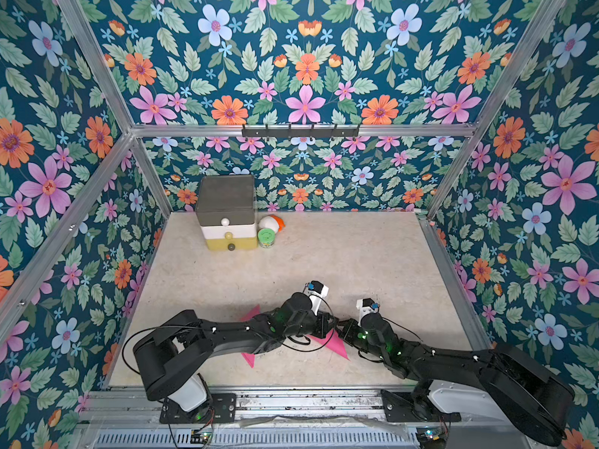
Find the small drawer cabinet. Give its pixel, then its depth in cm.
(226, 215), 93.2 cm
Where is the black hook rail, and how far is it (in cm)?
(267, 133), 92.5 cm
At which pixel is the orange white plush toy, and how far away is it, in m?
(270, 221), 1.121 m
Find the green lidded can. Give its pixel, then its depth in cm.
(266, 237), 107.0 cm
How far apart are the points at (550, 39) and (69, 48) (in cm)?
124.6
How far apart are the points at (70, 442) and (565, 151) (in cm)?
145.0
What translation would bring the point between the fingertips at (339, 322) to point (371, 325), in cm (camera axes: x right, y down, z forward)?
5.5, -3.2, -12.6
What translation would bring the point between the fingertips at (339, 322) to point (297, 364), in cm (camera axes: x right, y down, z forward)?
-12.3, 13.4, 2.1
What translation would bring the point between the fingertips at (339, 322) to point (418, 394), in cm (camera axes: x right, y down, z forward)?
15.8, 12.6, -15.0
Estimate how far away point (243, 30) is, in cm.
73.3
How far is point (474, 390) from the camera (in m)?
0.545
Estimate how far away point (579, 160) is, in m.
0.639
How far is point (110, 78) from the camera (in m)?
0.821
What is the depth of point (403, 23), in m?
0.725
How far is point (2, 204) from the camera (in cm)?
55.0
